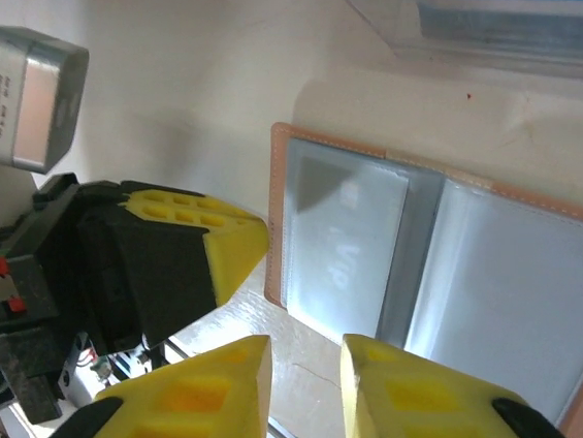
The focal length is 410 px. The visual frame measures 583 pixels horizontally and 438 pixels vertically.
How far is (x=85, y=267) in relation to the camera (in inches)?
6.31

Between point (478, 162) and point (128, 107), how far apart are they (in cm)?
23.3

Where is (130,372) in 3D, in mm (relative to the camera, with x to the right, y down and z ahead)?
(-163, 155, 416)

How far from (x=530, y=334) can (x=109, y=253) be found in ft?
0.52

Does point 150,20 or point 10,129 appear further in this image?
point 150,20

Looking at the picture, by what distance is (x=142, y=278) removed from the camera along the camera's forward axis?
161 mm

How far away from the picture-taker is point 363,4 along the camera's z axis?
150 mm

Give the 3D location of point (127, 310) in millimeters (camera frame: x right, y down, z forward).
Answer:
(-68, 38, 170)

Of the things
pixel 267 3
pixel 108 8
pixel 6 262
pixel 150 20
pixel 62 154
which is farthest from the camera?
pixel 108 8

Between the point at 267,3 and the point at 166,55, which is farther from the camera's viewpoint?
the point at 166,55

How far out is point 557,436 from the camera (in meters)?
0.05

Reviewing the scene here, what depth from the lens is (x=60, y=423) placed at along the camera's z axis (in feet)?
0.47

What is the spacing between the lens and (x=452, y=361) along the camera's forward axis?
0.538 ft

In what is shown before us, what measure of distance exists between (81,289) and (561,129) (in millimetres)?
178

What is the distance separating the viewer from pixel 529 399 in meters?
0.15

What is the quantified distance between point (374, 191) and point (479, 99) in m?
0.05

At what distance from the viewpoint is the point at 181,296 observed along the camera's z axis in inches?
6.60
